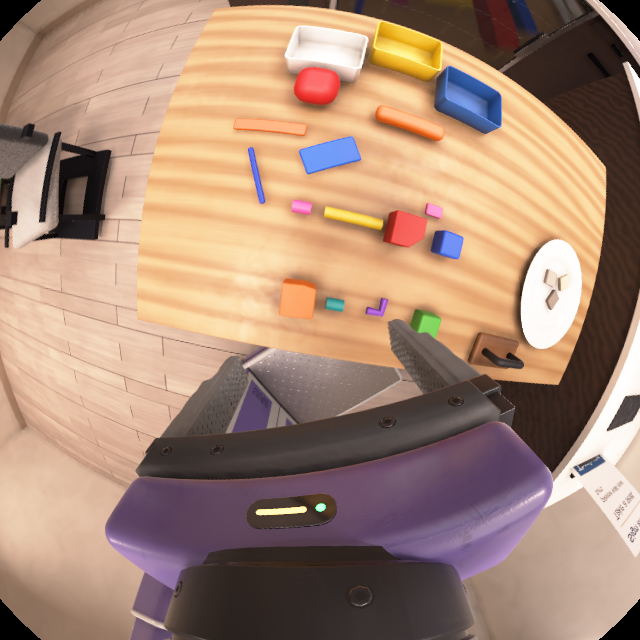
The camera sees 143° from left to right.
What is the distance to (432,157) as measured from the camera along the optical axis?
343 mm

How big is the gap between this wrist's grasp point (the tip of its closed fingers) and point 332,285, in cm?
24.0

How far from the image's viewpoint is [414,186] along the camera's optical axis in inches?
14.18

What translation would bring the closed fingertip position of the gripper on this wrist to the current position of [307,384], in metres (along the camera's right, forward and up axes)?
(-0.057, 1.017, -0.285)

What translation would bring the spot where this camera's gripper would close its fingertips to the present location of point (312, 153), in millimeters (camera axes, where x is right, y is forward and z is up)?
(-8, 150, 279)

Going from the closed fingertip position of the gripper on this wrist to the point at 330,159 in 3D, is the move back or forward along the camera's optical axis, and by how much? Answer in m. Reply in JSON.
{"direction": "forward", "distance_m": 0.154}

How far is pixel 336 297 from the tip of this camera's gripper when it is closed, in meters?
0.241

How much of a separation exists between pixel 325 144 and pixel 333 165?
0.125ft

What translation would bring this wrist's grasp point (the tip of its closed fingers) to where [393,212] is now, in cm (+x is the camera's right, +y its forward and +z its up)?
(11.3, 16.5, 18.5)

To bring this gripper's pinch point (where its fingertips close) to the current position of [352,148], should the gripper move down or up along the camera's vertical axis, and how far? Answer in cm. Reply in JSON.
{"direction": "up", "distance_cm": 29.0}

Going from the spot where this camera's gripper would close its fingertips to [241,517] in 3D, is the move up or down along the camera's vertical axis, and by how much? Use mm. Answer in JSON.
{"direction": "down", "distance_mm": 17}

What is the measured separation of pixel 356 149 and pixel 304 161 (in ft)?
0.274

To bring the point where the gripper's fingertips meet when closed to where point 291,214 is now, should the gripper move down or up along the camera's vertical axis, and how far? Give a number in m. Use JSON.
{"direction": "up", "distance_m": 0.188}

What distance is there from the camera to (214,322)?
42.2 centimetres

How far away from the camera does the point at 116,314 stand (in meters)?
1.246

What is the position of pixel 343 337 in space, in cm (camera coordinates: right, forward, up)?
(4.0, 43.8, -3.0)

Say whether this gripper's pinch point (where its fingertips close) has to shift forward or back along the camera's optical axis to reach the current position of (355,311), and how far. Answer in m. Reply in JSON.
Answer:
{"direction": "forward", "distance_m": 0.240}

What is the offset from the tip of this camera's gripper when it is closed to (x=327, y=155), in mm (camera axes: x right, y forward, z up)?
(15, 152, 276)

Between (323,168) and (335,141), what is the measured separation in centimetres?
5.1

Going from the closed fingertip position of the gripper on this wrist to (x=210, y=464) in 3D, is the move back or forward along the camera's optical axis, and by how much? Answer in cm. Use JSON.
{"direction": "back", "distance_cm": 12.4}
